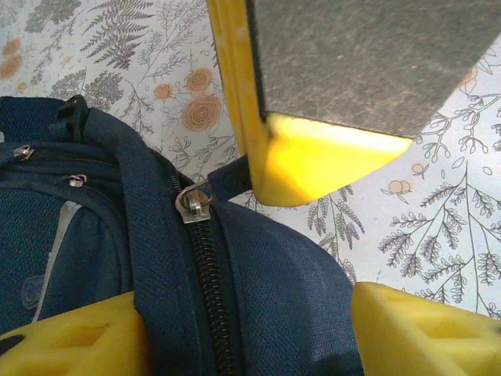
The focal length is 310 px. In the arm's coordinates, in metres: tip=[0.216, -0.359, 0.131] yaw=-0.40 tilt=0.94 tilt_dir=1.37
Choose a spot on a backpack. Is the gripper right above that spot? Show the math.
Backpack: pixel (239, 295)
Going straight down, the gripper lands at: (261, 300)
Offset right in the image ≈ -0.006 m
Offset up in the image ≈ 0.002 m
Image right, in the arm's axes = (cos(yaw), sin(yaw)) = (cos(-0.40), sin(-0.40)) = (0.921, -0.389)
Image up, in the arm's axes = (-sin(yaw), cos(yaw)) = (0.389, 0.921)
Move = offset right × image right + offset up × image up = -0.006 × (0.921, -0.389) + 0.002 × (0.389, 0.921) = (-0.005, 0.004) m
Target = tip + move = (0.216, -0.359) + (-0.005, 0.004) = (0.211, -0.355) m
Distance to move = √((-0.005)² + 0.004²) = 0.006 m
Lined up (within 0.02 m)? 0.006 < 0.02, so yes
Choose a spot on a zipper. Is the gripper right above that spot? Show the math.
Zipper: pixel (207, 266)
Going straight down, the gripper lands at: (261, 300)
Offset right in the image ≈ -0.015 m
Offset up in the image ≈ 0.010 m
Image right, in the arm's axes = (cos(yaw), sin(yaw)) = (cos(-0.40), sin(-0.40)) = (0.921, -0.389)
Image up, in the arm's axes = (-sin(yaw), cos(yaw)) = (0.389, 0.921)
Move = offset right × image right + offset up × image up = -0.015 × (0.921, -0.389) + 0.010 × (0.389, 0.921) = (-0.010, 0.015) m
Target = tip + move = (0.216, -0.359) + (-0.010, 0.015) = (0.206, -0.344) m
Distance to move = √((-0.010)² + 0.015²) = 0.018 m
Lined up (within 0.02 m)? 0.018 < 0.02, so yes
